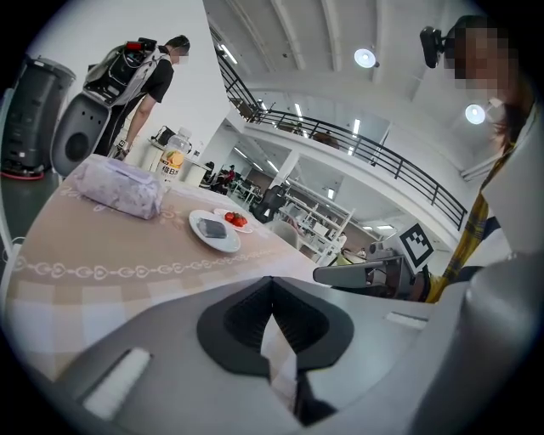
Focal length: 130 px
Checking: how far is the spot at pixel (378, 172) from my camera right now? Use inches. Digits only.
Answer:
96.0
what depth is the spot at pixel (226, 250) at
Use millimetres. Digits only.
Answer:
242
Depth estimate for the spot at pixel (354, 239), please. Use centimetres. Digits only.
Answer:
441.9
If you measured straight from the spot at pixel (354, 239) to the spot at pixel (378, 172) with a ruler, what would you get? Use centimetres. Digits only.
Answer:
284.3
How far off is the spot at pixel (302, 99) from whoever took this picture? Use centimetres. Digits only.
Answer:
341.3
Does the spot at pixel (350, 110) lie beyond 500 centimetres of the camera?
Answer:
Nope
